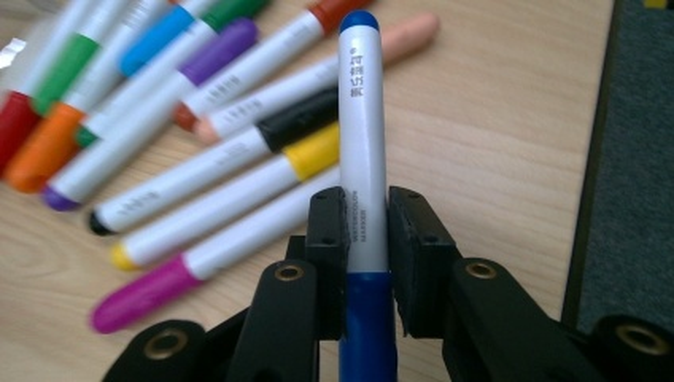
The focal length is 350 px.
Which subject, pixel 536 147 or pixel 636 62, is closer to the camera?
pixel 536 147

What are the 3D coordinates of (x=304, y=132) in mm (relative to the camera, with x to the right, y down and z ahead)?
(-16, -28, 169)

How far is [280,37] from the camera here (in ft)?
0.588

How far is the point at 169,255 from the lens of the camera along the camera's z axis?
0.160 metres

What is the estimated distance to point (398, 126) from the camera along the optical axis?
0.174 meters

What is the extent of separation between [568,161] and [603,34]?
78 mm

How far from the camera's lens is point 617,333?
2.20 inches

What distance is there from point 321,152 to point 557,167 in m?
0.111

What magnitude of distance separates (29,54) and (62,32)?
2.6 centimetres

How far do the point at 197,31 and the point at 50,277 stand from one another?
14.1cm

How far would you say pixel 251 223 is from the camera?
0.501 ft

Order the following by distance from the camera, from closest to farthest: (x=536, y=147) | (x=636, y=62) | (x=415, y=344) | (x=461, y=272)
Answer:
(x=461, y=272) → (x=415, y=344) → (x=536, y=147) → (x=636, y=62)

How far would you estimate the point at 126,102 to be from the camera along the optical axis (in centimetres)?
17.3

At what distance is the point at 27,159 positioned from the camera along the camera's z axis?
165mm

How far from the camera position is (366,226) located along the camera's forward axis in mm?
100

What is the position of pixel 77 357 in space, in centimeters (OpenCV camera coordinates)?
(-11.4, 7.3, 15.0)

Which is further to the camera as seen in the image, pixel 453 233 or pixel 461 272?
pixel 453 233

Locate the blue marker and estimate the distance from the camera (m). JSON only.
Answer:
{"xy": [361, 136], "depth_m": 0.113}
